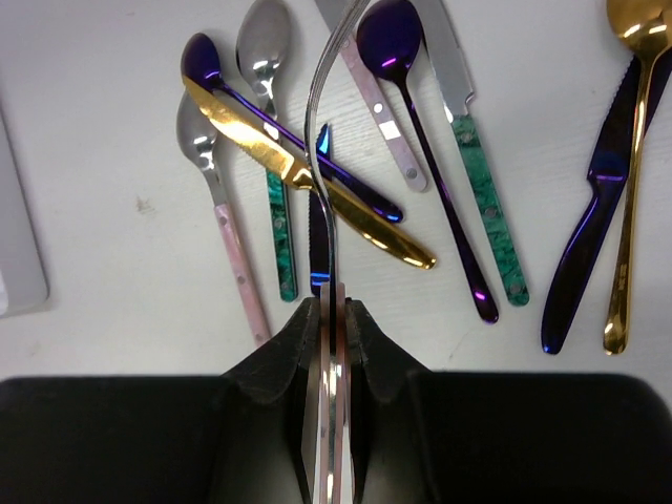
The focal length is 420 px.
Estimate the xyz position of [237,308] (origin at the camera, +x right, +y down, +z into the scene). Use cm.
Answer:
(-7.4, 4.5, 32.5)

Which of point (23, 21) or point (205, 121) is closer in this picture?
point (205, 121)

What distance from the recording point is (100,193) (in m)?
0.363

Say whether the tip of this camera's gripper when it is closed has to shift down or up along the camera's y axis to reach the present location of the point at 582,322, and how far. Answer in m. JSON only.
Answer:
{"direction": "down", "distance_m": 0.020}

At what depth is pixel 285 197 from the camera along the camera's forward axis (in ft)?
0.942

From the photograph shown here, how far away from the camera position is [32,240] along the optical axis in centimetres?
40.3

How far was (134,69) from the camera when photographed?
328mm

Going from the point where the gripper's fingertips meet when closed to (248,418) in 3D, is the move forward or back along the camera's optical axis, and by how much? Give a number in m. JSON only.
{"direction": "back", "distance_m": 0.105}

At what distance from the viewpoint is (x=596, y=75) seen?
0.700 ft

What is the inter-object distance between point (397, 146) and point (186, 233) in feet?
0.603

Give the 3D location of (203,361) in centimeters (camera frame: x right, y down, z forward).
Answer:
(-10.9, 9.4, 34.7)

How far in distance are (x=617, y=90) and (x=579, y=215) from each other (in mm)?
66

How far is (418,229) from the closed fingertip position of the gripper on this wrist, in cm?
12.9

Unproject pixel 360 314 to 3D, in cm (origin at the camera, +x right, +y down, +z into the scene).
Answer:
(0.8, 1.9, 12.2)

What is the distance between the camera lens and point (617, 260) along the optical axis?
0.220 meters

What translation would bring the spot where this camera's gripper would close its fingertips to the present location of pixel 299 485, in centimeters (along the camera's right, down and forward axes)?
(-0.7, 2.7, -6.5)

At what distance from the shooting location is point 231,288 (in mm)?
324

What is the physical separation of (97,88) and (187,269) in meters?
0.173

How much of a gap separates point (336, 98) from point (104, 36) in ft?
0.705

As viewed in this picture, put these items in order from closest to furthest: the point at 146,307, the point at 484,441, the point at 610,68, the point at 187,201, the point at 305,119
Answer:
the point at 484,441, the point at 610,68, the point at 305,119, the point at 187,201, the point at 146,307

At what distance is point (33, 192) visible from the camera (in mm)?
398

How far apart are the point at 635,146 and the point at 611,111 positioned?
2.2cm

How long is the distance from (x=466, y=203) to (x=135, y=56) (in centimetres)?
27.9

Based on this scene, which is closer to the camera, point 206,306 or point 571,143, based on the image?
point 571,143

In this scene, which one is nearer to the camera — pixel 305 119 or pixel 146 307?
pixel 305 119

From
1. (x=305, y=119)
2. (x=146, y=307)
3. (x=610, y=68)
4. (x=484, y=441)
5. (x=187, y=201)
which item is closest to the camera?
(x=484, y=441)

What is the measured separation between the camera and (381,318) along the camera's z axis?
280mm
